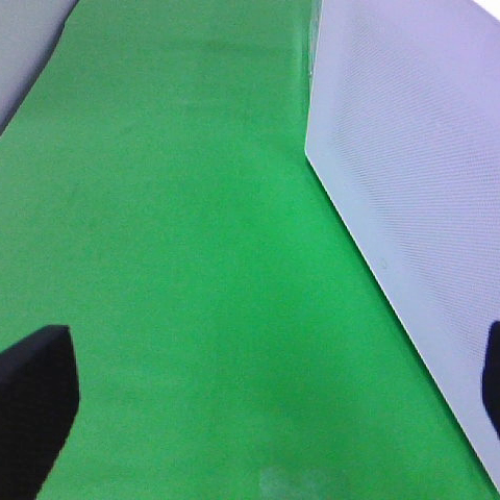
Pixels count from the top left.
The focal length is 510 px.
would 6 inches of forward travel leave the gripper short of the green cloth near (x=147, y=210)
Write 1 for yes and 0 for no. 1
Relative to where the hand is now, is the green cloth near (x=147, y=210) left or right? left
